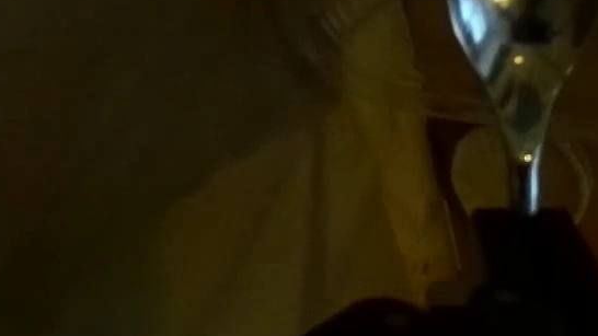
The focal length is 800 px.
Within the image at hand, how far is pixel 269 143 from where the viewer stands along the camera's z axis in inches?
8.67

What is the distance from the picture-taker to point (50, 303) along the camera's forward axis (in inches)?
6.45

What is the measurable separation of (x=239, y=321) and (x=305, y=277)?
0.033 meters

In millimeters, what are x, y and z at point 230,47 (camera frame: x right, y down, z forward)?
(-16, -29, 198)

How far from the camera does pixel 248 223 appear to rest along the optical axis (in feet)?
0.715

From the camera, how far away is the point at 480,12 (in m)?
0.150

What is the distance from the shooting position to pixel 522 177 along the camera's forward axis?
0.523ft

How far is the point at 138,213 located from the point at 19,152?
1.42 inches

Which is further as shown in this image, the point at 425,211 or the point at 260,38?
the point at 425,211

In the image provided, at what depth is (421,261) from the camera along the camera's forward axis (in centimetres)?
33.6

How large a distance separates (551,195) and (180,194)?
16.0cm

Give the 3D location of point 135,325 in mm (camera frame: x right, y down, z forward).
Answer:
(-36, 36, 187)

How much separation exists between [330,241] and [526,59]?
0.121m

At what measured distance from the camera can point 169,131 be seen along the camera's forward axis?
18.5 centimetres

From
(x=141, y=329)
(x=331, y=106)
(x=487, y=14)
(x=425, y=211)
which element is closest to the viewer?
(x=487, y=14)

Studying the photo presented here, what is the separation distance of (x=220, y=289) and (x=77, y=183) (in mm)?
61

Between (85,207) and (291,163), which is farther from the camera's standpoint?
(291,163)

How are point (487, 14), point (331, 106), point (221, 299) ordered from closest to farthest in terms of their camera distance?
point (487, 14)
point (221, 299)
point (331, 106)

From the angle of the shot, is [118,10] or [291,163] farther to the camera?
[291,163]

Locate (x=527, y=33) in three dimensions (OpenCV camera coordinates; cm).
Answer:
(4.4, -2.6, 15.0)

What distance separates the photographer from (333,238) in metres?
0.260

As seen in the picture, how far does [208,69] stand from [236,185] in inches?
1.32

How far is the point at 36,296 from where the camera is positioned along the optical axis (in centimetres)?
16.0
